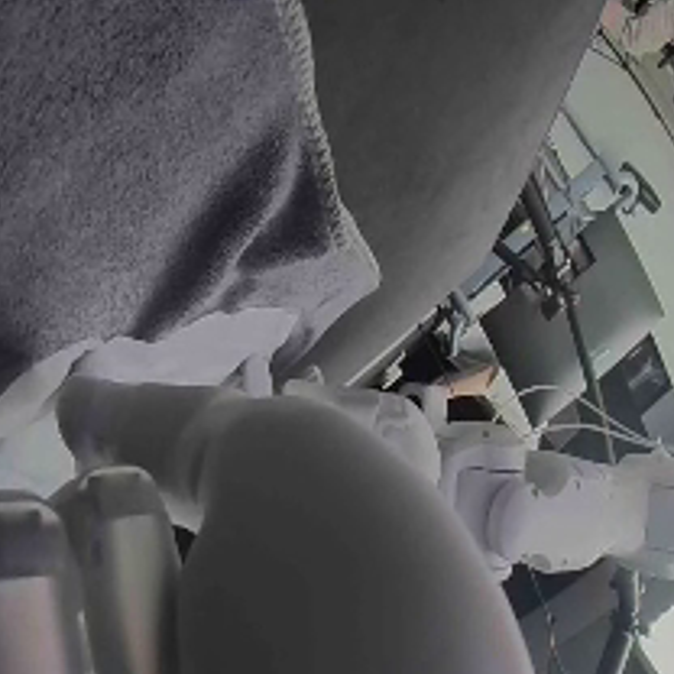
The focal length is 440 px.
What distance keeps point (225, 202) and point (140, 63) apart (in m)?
0.052

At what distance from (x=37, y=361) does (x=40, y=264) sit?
1.40 inches

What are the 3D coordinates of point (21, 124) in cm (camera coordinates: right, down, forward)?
(-5.3, -3.4, 6.2)

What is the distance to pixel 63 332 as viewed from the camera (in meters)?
0.111

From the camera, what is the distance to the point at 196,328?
176 mm

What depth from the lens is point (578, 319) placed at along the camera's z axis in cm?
78.1

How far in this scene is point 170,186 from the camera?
106 mm

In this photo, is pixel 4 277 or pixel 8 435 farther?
pixel 8 435

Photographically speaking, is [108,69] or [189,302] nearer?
[108,69]

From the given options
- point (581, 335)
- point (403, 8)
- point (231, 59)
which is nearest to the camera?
point (231, 59)

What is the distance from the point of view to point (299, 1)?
9.3 cm

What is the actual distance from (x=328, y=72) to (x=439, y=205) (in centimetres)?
18.3

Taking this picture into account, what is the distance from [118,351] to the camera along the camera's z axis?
0.142 metres

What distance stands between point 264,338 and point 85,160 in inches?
6.92

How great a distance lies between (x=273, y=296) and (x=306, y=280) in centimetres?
2.0

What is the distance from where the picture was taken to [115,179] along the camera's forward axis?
3.55 inches

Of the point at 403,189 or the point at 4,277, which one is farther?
the point at 403,189

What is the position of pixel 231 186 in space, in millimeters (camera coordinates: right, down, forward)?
(-29, -35, 123)

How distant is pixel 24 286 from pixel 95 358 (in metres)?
0.050

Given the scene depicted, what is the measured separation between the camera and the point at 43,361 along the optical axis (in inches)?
4.40

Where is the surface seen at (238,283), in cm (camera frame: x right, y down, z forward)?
(-3.8, -1.7, 16.8)

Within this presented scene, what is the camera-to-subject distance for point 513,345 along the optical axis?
1273mm

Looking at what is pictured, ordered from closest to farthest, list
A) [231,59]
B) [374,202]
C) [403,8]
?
[231,59] < [403,8] < [374,202]
